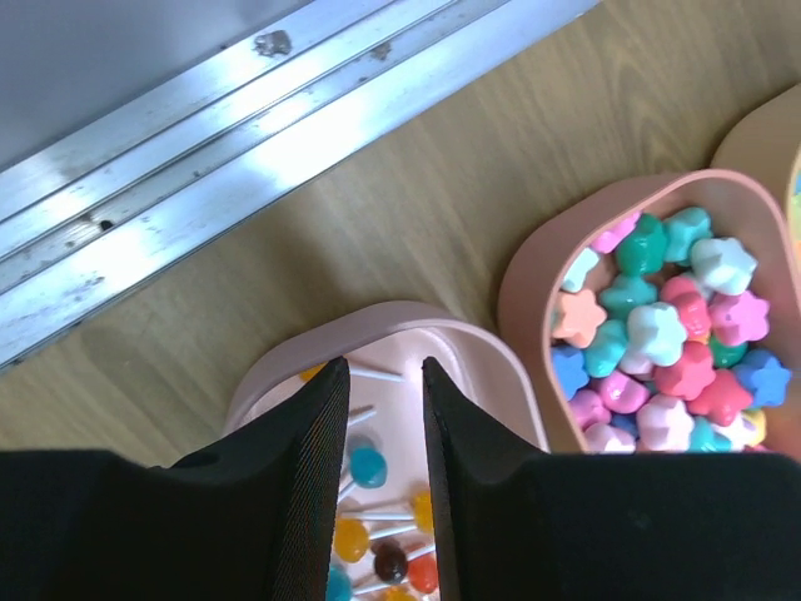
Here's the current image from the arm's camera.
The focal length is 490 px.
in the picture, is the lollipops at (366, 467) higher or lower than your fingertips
Lower
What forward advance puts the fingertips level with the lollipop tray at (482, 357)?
0.7 in
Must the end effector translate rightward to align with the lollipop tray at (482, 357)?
Yep
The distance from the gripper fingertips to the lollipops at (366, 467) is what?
2.1 in
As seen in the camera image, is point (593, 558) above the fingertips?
Nope
